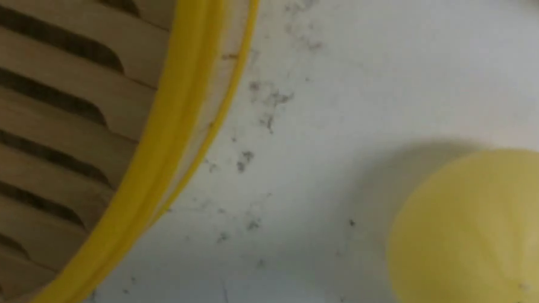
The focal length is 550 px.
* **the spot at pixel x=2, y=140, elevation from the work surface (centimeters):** 2.3
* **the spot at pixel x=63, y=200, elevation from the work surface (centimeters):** 2.6
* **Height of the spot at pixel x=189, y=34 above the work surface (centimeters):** 6.5
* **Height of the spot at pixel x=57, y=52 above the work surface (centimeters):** 2.5
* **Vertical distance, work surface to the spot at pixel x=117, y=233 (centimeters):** 6.4
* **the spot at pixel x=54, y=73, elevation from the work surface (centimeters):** 2.6
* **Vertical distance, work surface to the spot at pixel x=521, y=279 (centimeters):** 3.8
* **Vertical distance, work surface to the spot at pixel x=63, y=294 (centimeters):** 6.3
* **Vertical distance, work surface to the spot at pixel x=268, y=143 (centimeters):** 0.0
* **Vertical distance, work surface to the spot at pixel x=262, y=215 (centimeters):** 0.0
